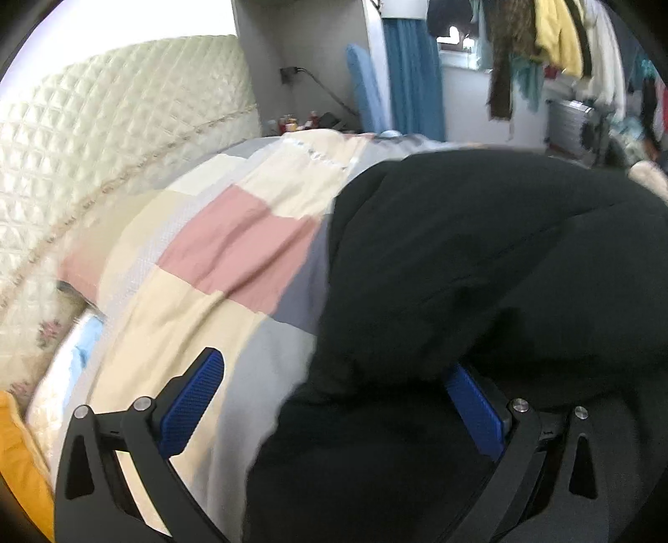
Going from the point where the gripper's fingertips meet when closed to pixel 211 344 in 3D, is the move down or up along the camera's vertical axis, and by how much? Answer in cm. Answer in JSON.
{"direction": "down", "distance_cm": 2.9}

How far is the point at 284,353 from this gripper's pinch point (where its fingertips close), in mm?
90

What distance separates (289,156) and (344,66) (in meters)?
0.851

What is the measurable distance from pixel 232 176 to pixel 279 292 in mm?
242

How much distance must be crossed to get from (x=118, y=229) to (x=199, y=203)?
0.507 feet

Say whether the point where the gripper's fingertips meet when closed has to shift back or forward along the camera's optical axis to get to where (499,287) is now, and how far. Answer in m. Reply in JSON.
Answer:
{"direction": "back", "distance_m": 0.049}

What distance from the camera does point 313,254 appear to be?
1.001 feet

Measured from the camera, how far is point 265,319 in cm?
23.8

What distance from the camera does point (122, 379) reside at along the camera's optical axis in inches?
6.88

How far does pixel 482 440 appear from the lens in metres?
0.061

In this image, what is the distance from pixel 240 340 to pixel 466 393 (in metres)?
0.196

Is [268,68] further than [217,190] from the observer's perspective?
Yes

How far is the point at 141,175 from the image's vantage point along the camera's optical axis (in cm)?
43.2

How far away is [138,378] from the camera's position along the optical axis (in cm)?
17.9

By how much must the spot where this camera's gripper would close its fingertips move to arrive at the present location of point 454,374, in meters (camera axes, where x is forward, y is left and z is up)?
(-0.040, -0.051, -0.006)

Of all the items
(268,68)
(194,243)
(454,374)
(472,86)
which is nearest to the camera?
(454,374)

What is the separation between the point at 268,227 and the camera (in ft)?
1.140

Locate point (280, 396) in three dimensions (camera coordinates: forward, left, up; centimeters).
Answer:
(17.0, 3.7, -8.8)

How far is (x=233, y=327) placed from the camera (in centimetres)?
23.2

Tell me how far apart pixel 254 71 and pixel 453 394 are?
1.117 meters

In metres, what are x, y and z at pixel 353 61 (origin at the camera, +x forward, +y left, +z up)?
(0.617, -0.074, 0.696)

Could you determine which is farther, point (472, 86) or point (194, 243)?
point (472, 86)

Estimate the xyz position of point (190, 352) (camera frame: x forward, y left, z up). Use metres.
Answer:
(0.207, 0.132, -0.072)

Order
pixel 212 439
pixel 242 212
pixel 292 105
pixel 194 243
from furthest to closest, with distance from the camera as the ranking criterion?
pixel 292 105
pixel 242 212
pixel 194 243
pixel 212 439

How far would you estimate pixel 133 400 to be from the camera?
0.164m

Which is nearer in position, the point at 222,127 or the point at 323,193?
the point at 323,193

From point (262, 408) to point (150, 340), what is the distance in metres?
0.145
